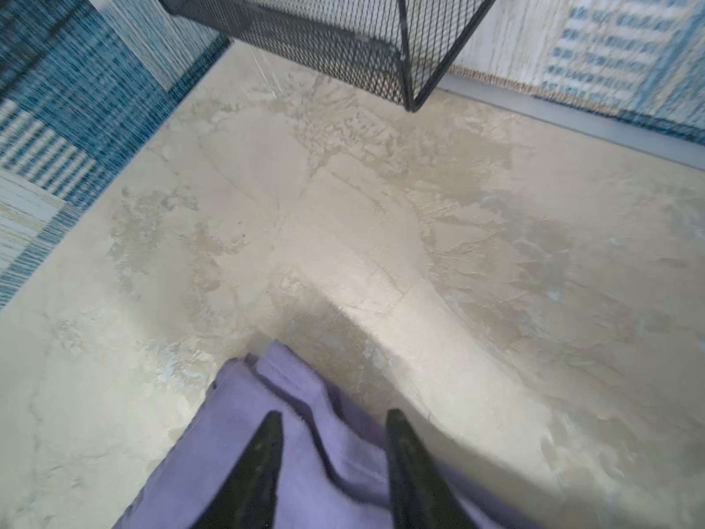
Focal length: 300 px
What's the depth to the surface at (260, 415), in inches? Approximately 7.6 inches.
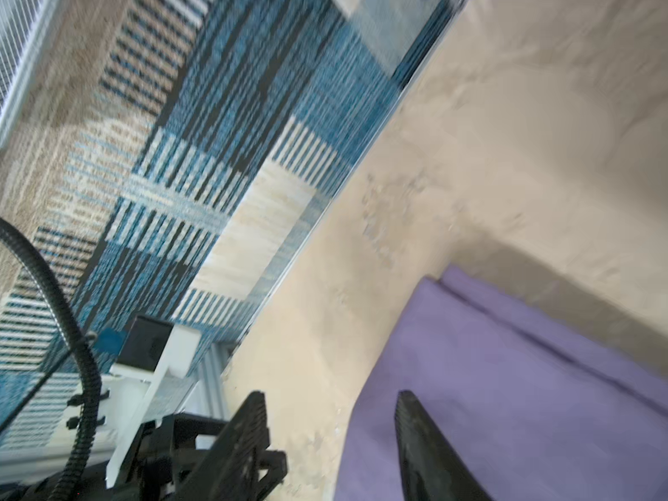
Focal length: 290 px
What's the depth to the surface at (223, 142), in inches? Approximately 15.9 inches.
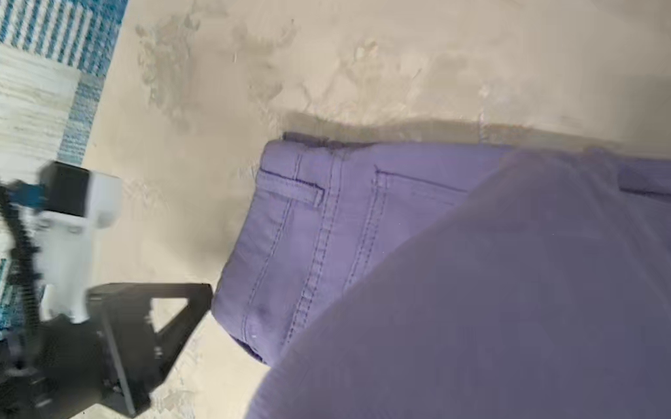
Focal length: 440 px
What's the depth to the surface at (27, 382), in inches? Approximately 8.6 inches.
